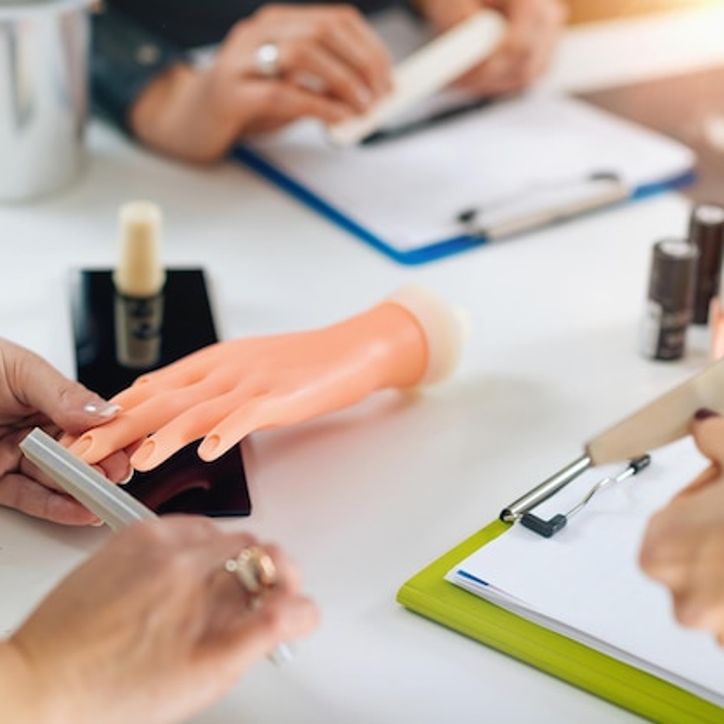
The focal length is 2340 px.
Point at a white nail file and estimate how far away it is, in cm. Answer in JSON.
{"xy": [427, 73], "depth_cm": 149.6}
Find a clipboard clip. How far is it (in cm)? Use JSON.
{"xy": [544, 205], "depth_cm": 142.5}
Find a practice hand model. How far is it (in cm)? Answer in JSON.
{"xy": [276, 381], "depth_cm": 118.3}
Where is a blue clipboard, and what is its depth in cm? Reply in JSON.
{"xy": [469, 174], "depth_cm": 146.2}
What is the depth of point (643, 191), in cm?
146.0
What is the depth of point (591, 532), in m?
1.109
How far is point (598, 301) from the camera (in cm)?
135.0
